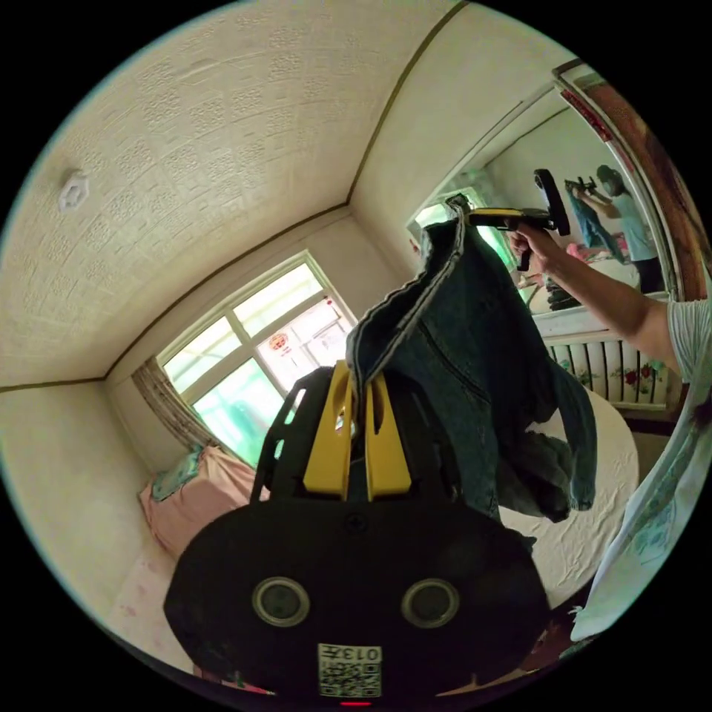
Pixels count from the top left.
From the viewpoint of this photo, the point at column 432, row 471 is 64 millimeters away.
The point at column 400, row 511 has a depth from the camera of 48 millimeters.
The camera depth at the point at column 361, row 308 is 2364 millimeters.
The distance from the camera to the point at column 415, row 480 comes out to 63 millimeters.
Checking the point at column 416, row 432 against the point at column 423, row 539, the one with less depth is the point at column 423, row 539.
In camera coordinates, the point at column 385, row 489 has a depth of 60 millimeters.
